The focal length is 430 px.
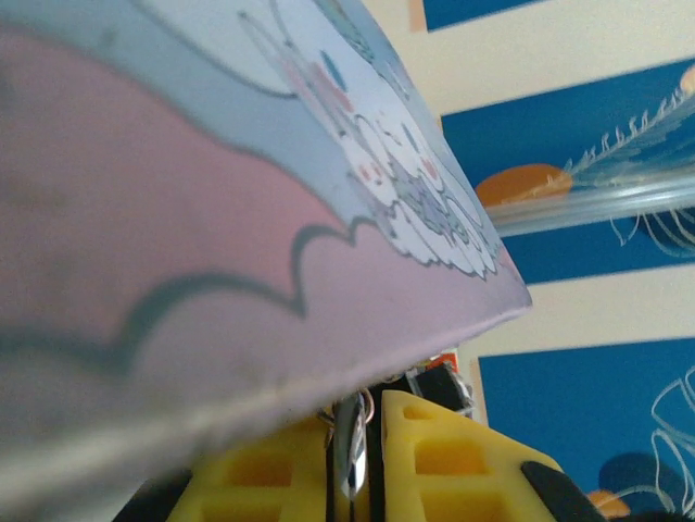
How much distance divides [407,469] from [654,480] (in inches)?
27.94

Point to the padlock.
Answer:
[350, 462]

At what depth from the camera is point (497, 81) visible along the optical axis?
498mm

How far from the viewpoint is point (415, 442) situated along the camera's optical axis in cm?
7.1

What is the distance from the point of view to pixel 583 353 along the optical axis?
2.171 feet

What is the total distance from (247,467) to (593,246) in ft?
2.55

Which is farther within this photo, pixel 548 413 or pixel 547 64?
pixel 548 413

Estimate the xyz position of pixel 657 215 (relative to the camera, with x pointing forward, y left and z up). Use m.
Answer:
(0.703, -0.514, 0.071)

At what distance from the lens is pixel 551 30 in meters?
0.44

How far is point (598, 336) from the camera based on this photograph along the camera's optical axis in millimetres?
665

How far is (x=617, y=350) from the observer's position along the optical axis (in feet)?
2.13

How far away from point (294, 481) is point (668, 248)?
0.81 metres

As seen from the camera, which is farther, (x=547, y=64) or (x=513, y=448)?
(x=547, y=64)

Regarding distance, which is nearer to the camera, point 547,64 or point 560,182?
point 547,64

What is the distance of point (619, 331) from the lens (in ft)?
2.16

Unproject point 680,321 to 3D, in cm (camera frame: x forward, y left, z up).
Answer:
(64.0, -50.3, -9.5)

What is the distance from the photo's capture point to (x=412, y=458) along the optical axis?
0.07 metres

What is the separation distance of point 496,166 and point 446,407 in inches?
20.87
